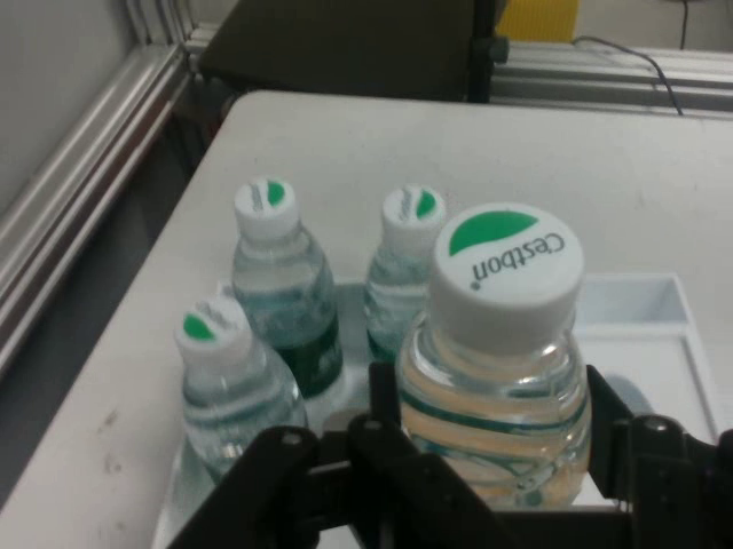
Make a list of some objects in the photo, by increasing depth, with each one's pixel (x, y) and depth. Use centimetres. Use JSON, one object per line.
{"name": "white plastic tray", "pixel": [639, 331], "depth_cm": 41.5}
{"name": "black chair", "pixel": [419, 49], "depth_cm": 78.7}

